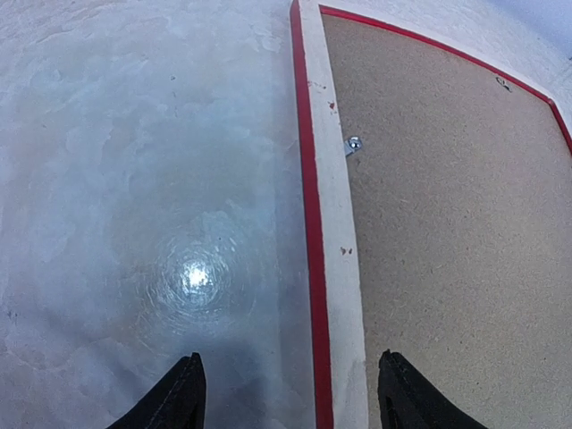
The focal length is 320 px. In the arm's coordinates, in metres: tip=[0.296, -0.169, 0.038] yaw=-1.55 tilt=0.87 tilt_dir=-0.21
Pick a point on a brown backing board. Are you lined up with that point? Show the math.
Brown backing board: pixel (461, 172)
Where the gripper would land if lowered straight down: (271, 364)
Gap right in the picture: about 0.121 m
Gap up in the picture: about 0.103 m
Picture right, in the arm's axes = (cos(yaw), sin(yaw)) = (cos(-1.55), sin(-1.55)) = (0.021, -1.000)
Picture up, in the arm's axes = (-sin(yaw), cos(yaw)) = (1.000, 0.021)
Move = gap right * picture right + gap up * picture up = 0.121 * (0.021, -1.000) + 0.103 * (1.000, 0.021) = (0.106, -0.119) m
Goal = tip + move = (0.296, -0.169) + (0.106, -0.119) = (0.402, -0.288) m
Length of the move = sqrt(0.106^2 + (-0.119)^2) = 0.159 m
Lined up (within 0.02 m)? 0.159 >= 0.02, so no
